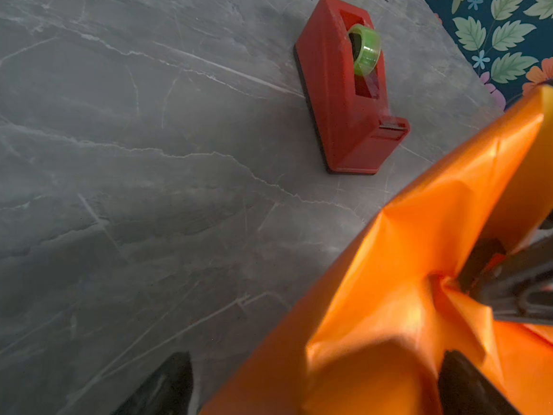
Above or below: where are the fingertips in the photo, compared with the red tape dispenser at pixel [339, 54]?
below
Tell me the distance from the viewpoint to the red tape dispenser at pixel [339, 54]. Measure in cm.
29.2cm
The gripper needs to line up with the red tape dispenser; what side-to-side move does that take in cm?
1.5cm right
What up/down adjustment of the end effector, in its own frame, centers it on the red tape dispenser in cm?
5.6cm up
